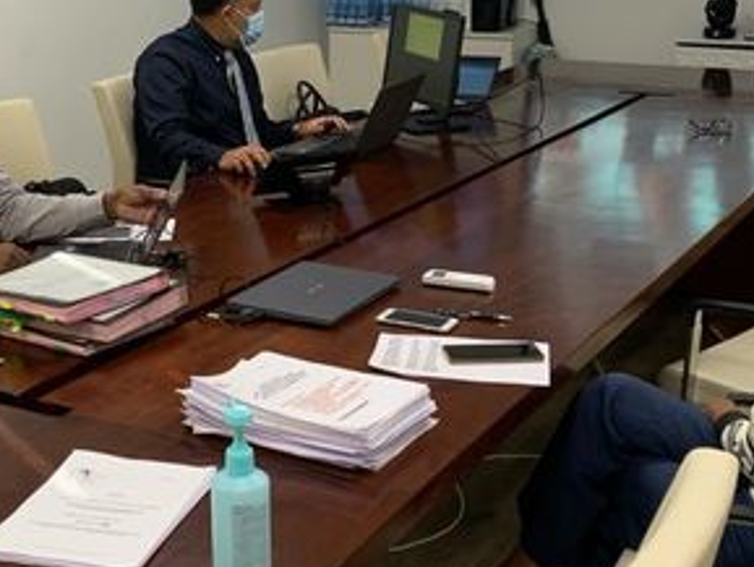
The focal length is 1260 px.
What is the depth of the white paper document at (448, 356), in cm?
198.9
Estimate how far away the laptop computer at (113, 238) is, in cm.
260.0
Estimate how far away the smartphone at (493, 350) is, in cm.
202.5
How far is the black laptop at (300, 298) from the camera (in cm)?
230.3
